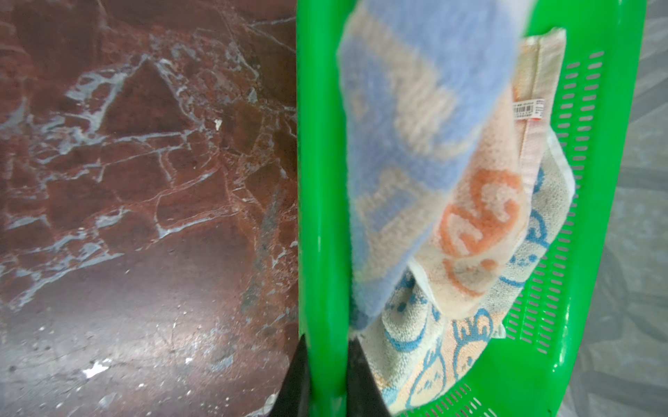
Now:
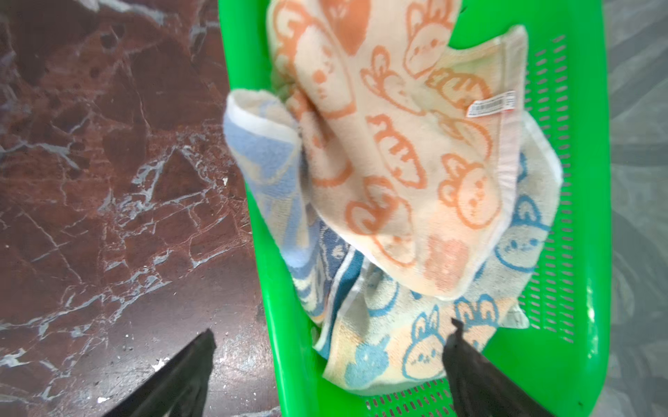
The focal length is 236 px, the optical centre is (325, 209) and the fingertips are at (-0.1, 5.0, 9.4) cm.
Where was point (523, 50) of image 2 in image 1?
[559, 57]
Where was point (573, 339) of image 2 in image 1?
[547, 350]
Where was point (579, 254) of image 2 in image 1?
[569, 274]
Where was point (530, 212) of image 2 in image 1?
[536, 229]
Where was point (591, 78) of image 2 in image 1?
[619, 101]
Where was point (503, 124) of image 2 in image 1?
[528, 133]
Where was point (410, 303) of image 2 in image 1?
[433, 327]
